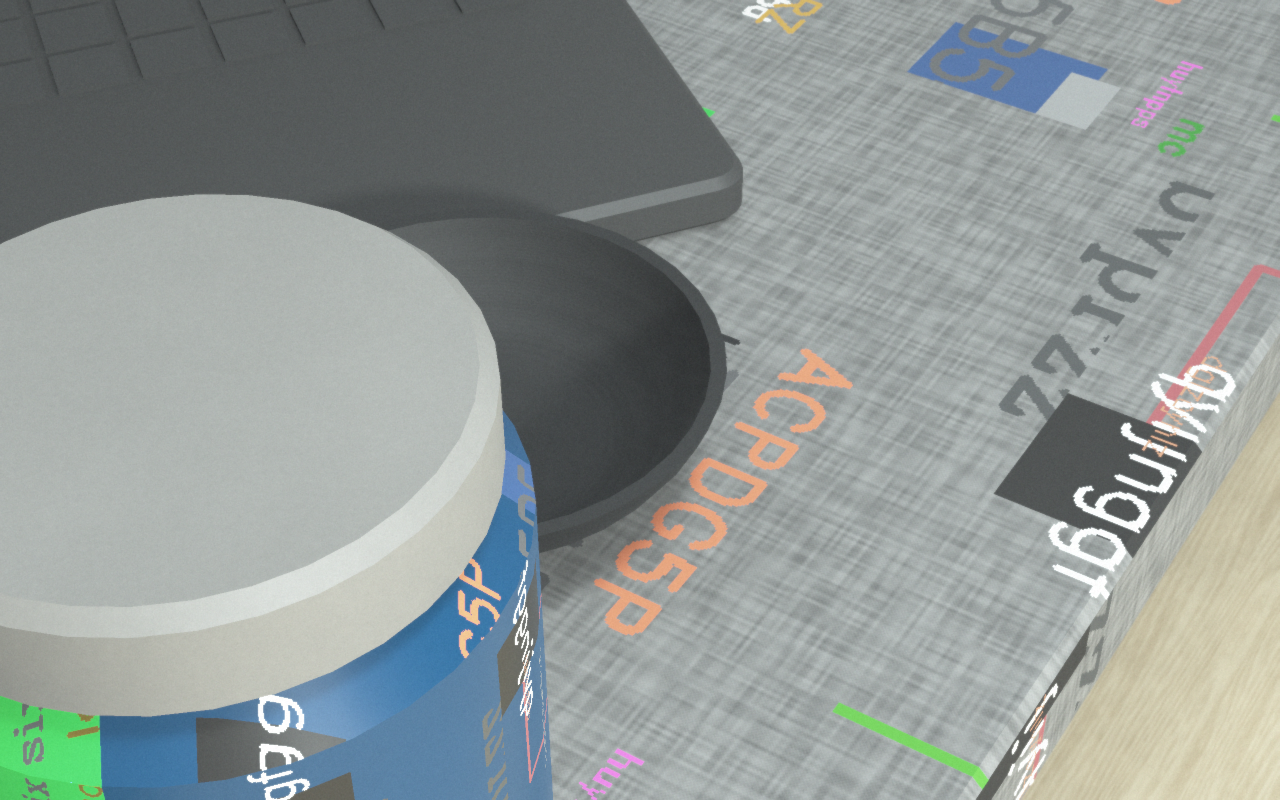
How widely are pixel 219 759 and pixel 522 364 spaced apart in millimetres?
229

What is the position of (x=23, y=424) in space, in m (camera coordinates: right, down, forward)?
(-0.062, 0.002, 0.220)

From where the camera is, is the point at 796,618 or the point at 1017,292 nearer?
the point at 796,618

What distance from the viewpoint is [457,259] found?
44.1cm

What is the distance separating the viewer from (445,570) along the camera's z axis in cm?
21.8

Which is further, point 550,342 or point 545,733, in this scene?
point 550,342

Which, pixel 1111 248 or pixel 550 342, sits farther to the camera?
pixel 1111 248

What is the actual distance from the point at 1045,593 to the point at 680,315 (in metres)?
0.087

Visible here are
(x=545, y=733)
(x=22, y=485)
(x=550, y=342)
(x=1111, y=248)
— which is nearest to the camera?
(x=22, y=485)

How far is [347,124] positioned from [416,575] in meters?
0.286

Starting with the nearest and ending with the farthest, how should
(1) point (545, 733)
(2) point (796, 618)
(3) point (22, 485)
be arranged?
(3) point (22, 485)
(1) point (545, 733)
(2) point (796, 618)

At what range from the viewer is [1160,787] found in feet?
3.720

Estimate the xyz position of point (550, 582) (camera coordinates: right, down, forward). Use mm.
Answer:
(-16, 33, 396)

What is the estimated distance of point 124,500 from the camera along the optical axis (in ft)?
0.694

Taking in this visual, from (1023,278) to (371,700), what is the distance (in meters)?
0.273

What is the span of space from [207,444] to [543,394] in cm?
21.3

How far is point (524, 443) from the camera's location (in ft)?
1.372

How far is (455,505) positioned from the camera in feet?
0.706

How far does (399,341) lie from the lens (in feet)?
0.751

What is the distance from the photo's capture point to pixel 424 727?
0.728ft

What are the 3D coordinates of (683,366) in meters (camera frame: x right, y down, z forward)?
(0.008, -0.006, 0.417)

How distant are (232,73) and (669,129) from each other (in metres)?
0.102

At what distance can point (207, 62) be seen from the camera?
0.503 metres
